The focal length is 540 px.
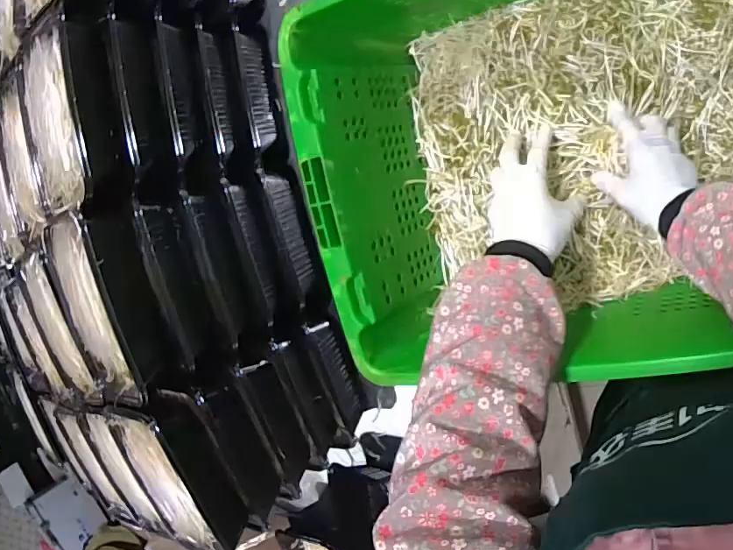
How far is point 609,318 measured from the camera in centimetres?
51.0

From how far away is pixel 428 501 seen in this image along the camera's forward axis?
0.33 metres

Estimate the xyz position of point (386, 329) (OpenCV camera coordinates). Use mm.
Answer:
(21, 60, 593)

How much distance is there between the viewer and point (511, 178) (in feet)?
1.70

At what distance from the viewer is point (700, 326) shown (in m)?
0.43

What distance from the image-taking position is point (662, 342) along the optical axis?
0.44 m

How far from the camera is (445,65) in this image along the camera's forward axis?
0.62 metres

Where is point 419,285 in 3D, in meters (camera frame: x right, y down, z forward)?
(0.062, 0.012, 0.635)

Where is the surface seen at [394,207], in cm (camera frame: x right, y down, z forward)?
(3.2, -7.6, 61.5)

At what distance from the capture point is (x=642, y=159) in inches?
18.05

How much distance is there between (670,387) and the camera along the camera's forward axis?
438mm

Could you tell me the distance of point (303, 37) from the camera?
0.52 meters
